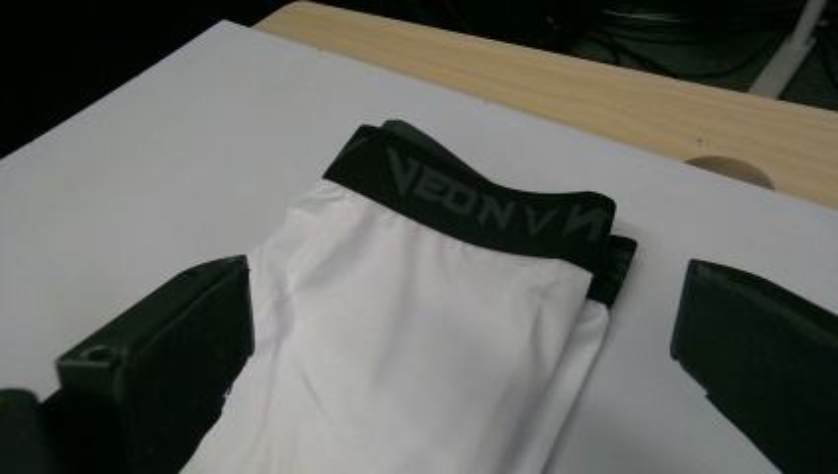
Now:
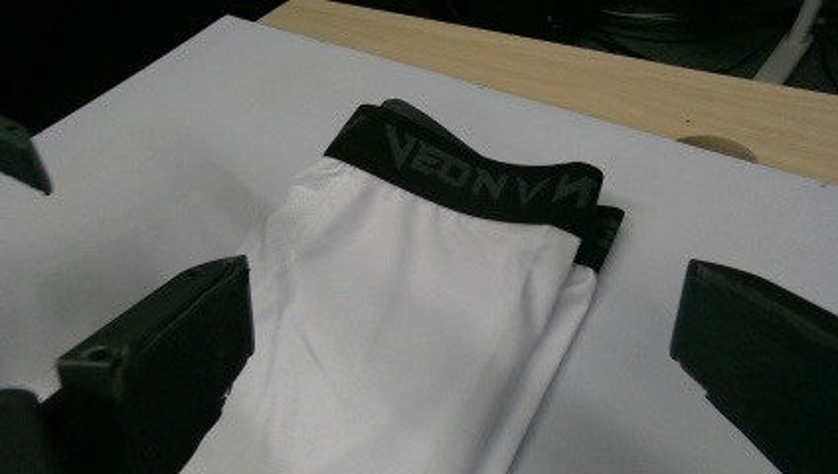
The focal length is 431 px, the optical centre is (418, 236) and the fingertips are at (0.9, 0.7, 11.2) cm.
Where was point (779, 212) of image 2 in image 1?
[800, 244]
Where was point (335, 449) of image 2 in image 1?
out of view
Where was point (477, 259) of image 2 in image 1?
[484, 293]
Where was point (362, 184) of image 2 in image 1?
[363, 210]
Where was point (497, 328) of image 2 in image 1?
[507, 368]
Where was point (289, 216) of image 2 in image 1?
[287, 241]
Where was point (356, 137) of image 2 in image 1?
[357, 160]
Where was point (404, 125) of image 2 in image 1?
[406, 148]
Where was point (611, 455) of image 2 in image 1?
out of view
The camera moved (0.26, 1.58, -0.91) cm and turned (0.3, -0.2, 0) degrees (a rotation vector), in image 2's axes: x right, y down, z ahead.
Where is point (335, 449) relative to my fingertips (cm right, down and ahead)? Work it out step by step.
Match in image 1: out of view, so can't triangulate
Estimated depth ≈ 17.5 cm
Right of the camera = (x − centre x) × depth ÷ focal length = (335 − 418) × 17.5 ÷ 431 = -3.4 cm
Down from the camera = (y − centre y) × depth ÷ focal length = (449 − 236) × 17.5 ÷ 431 = 8.6 cm
Offset = (right, down, depth) − fingertips = (-3.4, 8.6, 17.5) − (0.9, 0.7, 11.2) = (-4.3, 7.9, 6.3) cm
Would closing now pinch that exact spot? no
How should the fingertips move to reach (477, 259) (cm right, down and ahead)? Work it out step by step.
Match in image 1: (484, 293)
Lens distortion: small
Without the rotation = (484, 293) rotated by (-0.3, 0.2, 0) degrees = (486, 295)
Shift in y = 295 − 259 = 36 px
Pixels from centre = 295 − 236 = 59 px
Depth = (focal length × move down − pixels from centre × move ahead) ÷ shift = (431 × 1.58 − 59 × (-0.91)) ÷ 36 = (680.98 − (-53.69)) ÷ 36 = 734.67 ÷ 36 = 20.4 cm
Right of the camera = (x − centre x) × depth ÷ focal length = (477 − 418) × 20.4 ÷ 431 = 2.8 cm
Down from the camera = (y − centre y) × depth ÷ focal length = (259 − 236) × 20.4 ÷ 431 = 1.1 cm
Offset = (right, down, depth) − fingertips = (2.8, 1.1, 20.4) − (0.9, 0.7, 11.2) = (1.9, 0.4, 9.2) cm
Would closing now pinch that exact spot? no
